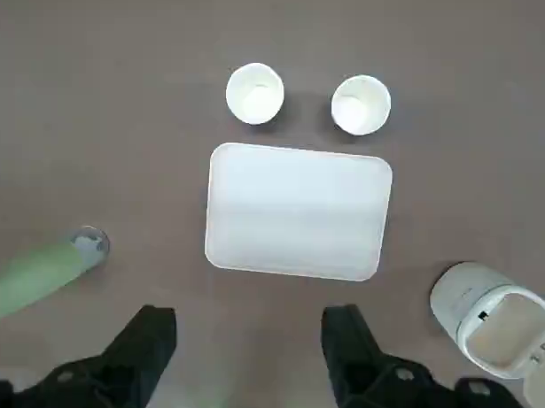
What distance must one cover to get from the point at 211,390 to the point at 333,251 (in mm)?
365

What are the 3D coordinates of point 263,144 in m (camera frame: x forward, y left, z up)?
(0.576, 0.015, 0.100)

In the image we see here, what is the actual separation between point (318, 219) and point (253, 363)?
30.4cm

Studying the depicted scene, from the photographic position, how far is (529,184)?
22.65 inches

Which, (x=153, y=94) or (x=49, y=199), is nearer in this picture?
(x=153, y=94)

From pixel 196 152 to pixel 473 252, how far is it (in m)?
0.514

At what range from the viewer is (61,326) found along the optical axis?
2.124 feet

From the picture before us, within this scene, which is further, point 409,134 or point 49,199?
point 49,199

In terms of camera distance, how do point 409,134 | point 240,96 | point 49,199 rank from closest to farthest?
1. point 240,96
2. point 409,134
3. point 49,199

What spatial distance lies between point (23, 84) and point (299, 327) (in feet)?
2.100

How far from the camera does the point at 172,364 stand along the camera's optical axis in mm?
653

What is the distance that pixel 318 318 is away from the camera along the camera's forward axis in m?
0.625

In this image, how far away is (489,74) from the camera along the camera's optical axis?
54.7cm

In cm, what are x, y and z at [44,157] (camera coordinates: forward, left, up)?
(59.2, 39.6, 8.2)

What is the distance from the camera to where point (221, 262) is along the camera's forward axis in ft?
2.000

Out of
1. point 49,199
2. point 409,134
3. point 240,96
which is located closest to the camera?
point 240,96

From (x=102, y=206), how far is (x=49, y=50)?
0.890 ft

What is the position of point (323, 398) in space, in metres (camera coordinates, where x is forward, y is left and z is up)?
(0.656, -0.099, -0.377)

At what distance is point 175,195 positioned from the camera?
1.956 ft

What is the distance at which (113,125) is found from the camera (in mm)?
579

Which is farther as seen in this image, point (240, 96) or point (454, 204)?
point (454, 204)

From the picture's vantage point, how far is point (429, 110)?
1.834 feet

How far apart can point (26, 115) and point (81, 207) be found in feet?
0.589
